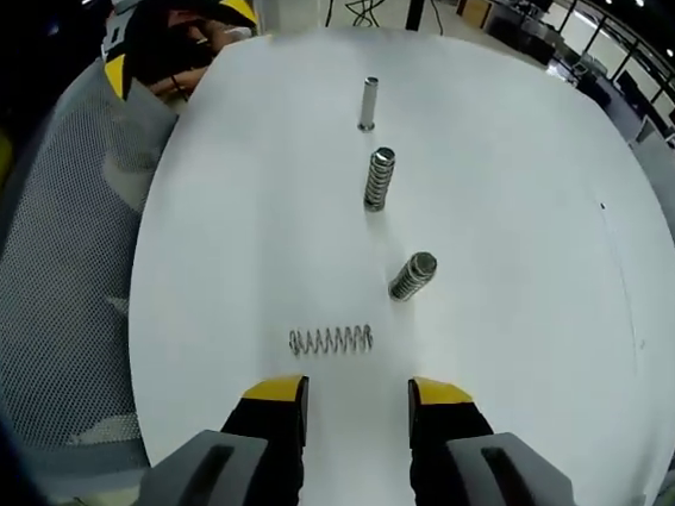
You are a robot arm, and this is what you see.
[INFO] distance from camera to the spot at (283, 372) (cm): 14.9
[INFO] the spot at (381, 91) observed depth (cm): 25.9
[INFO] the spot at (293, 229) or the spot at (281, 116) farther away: spot at (281, 116)
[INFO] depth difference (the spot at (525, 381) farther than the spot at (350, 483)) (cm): 2.1
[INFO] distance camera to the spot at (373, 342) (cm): 15.6
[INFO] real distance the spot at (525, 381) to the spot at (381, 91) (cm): 33.6
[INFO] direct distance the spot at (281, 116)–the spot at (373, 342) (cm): 24.0
